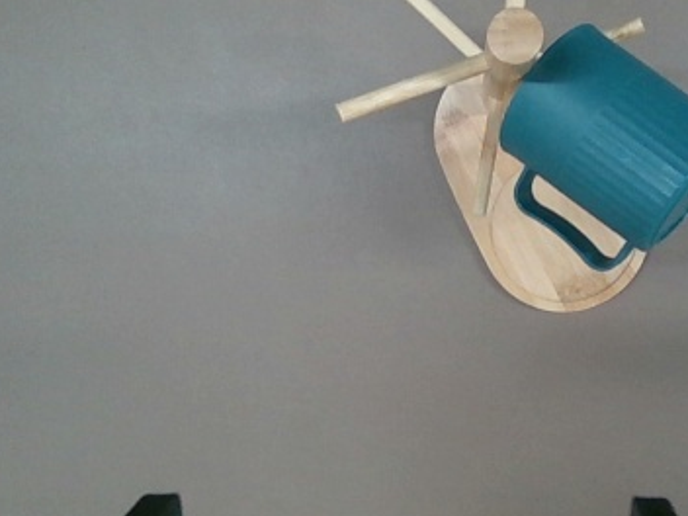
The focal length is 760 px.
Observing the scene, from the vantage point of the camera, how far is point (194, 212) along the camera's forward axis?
0.650m

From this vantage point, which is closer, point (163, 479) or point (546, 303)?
point (546, 303)

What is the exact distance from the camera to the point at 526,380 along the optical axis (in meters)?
0.619

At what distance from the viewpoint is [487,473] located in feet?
2.080

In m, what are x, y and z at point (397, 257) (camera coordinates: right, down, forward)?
(0.045, -0.001, 0.626)

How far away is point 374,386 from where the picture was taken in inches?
25.25

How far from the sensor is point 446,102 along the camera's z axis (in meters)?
0.597

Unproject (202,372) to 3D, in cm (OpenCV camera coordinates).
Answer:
(-11.7, 9.7, 66.4)

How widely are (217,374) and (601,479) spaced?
0.337m

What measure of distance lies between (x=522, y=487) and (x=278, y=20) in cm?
43.7

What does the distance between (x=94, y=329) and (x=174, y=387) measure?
83mm

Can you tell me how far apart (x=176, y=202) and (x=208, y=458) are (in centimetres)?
22.0

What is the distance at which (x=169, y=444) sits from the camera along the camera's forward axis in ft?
2.219

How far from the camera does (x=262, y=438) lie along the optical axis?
0.662m

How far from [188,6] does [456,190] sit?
261mm

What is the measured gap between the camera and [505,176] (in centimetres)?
59.5

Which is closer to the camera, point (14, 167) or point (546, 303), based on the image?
point (546, 303)

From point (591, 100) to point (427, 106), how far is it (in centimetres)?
28.8

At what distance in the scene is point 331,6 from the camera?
613mm

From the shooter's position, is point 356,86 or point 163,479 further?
point 163,479

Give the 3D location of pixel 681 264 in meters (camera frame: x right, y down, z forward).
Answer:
(0.275, 0.006, 0.587)
